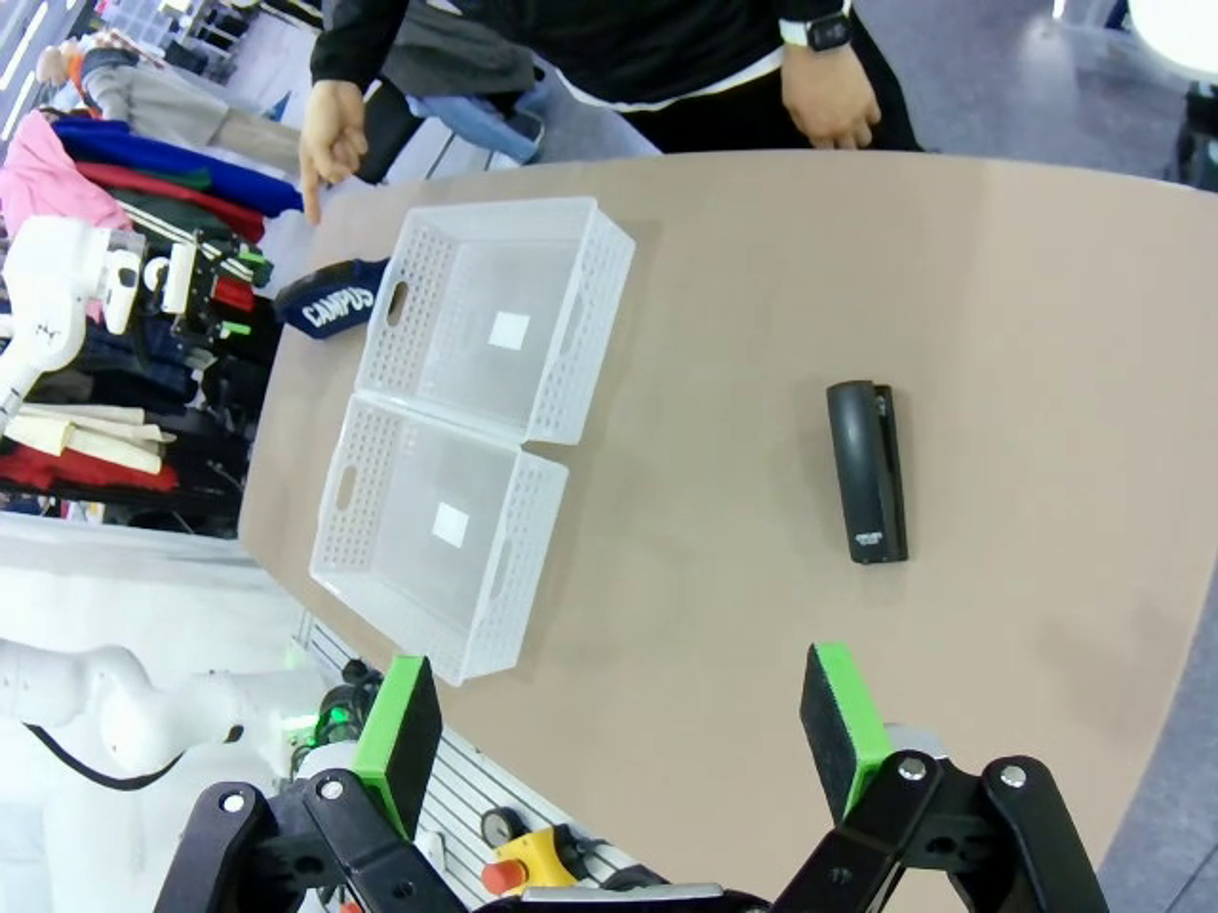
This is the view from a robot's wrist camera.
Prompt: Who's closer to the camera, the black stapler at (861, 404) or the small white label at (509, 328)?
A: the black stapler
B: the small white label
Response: A

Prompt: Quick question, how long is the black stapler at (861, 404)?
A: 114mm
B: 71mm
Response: A

